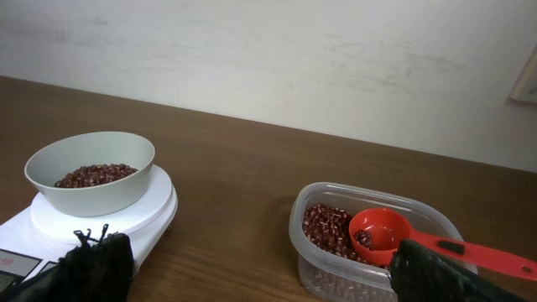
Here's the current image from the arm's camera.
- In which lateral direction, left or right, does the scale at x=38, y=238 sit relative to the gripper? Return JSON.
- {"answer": "left"}
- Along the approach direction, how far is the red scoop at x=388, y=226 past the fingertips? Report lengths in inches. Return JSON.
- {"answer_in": 6.4}
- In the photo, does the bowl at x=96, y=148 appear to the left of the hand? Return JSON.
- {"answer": true}
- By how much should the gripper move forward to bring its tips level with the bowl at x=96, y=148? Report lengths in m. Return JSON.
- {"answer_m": 0.237}
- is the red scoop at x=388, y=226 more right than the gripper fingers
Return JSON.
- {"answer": true}
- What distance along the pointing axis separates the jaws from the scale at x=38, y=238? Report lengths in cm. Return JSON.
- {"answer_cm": 13.4}
